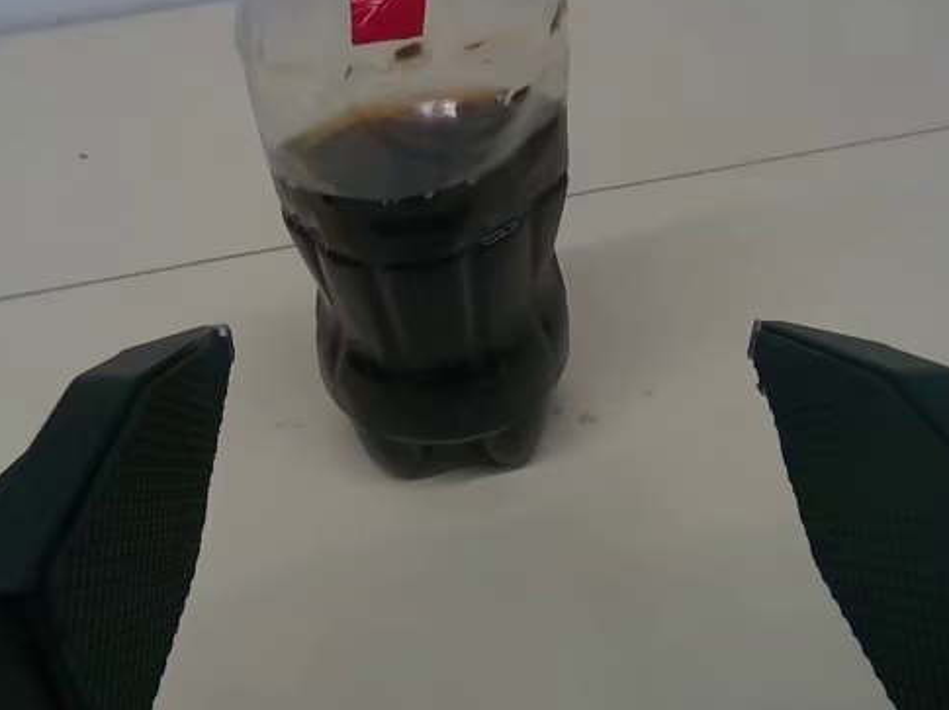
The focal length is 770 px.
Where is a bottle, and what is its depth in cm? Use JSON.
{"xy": [404, 10], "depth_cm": 12.6}
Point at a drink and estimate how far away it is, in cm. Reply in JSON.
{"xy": [478, 245], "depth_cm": 14.4}
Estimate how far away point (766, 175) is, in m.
0.30
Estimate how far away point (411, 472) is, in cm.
19.6
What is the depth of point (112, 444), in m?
0.07
